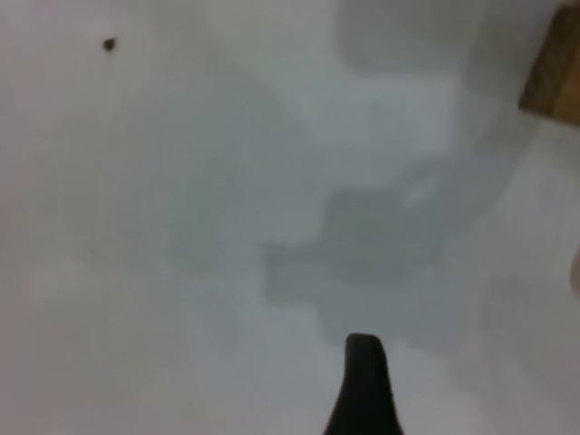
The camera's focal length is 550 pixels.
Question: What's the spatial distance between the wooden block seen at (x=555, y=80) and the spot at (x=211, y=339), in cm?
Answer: 13.5 centimetres

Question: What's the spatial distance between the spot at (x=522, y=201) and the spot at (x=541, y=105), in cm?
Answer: 3.2 centimetres

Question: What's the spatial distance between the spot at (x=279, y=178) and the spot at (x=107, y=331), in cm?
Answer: 8.4 centimetres

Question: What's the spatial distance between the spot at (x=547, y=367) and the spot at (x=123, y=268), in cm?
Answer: 14.7 centimetres

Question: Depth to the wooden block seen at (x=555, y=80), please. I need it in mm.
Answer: 151 millimetres

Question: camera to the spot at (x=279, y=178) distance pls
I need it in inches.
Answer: 7.2 inches

